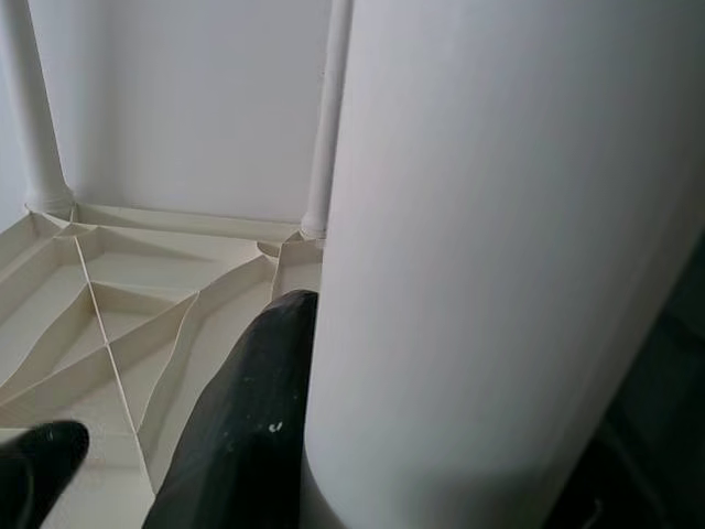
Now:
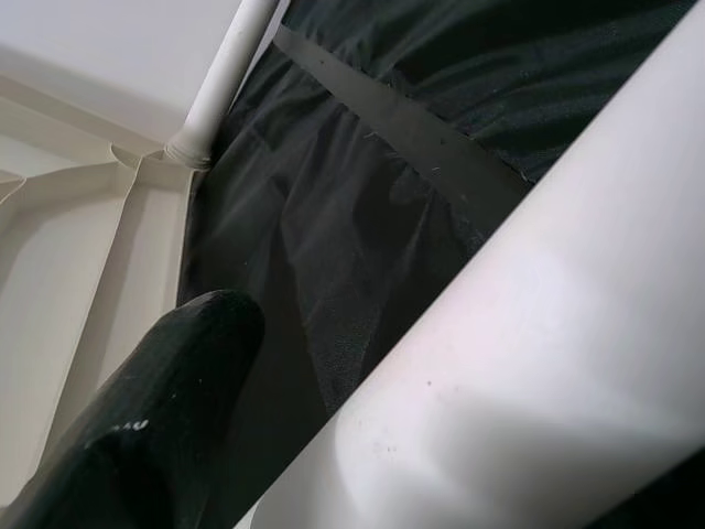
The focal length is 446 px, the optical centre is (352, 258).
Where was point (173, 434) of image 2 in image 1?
on the gripper
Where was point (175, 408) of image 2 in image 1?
on the gripper
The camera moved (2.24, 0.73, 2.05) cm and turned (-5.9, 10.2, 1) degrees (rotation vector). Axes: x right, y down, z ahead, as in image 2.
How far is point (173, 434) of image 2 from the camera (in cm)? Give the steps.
Match in image 1: it moves with the camera, so can't triangulate
Depth ≈ 6.1 cm
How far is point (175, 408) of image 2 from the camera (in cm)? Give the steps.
Match in image 1: it moves with the camera, so can't triangulate
Depth ≈ 6.2 cm
